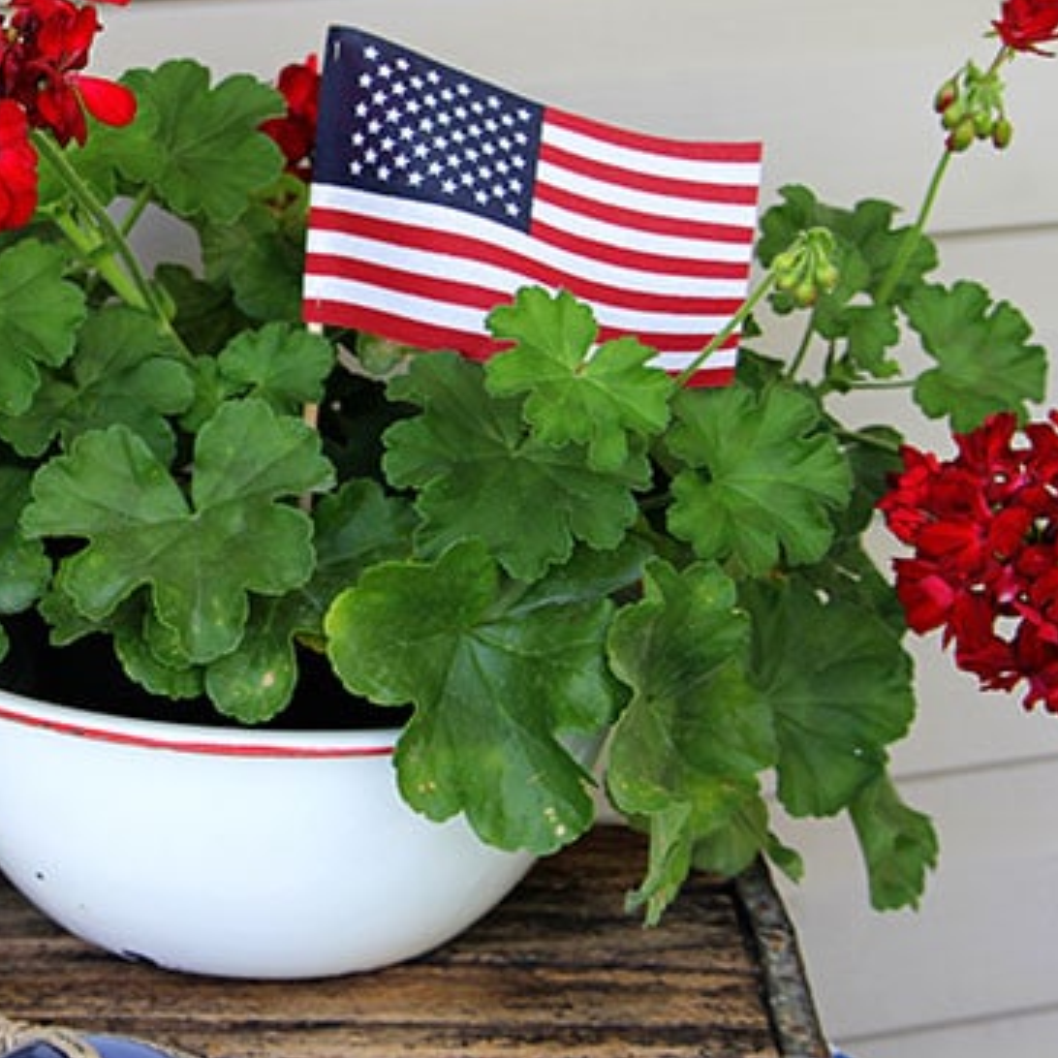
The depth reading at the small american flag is 1086 millimetres.
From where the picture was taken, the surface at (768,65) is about 1260 millimetres away.
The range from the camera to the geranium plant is 1021 millimetres.
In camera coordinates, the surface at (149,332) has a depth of 1064 millimetres.
